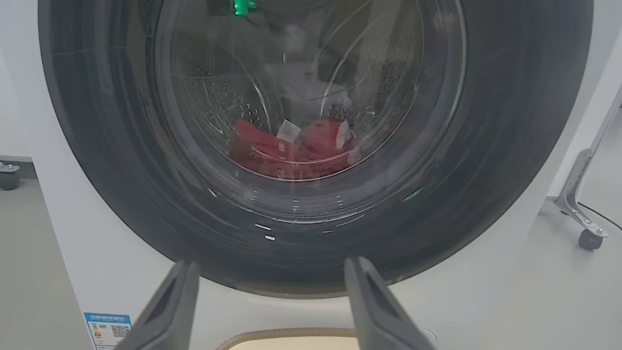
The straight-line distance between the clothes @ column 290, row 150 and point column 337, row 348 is 27.7 centimeters.
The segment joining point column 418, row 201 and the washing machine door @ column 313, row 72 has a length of 18.8 centimeters.
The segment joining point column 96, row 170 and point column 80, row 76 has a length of 8.7 centimeters.
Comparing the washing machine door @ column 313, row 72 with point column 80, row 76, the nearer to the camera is point column 80, row 76.
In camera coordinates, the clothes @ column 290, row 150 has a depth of 50.4 centimeters.
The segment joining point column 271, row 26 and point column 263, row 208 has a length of 19.6 centimeters.
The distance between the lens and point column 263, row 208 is 43.3 centimeters.
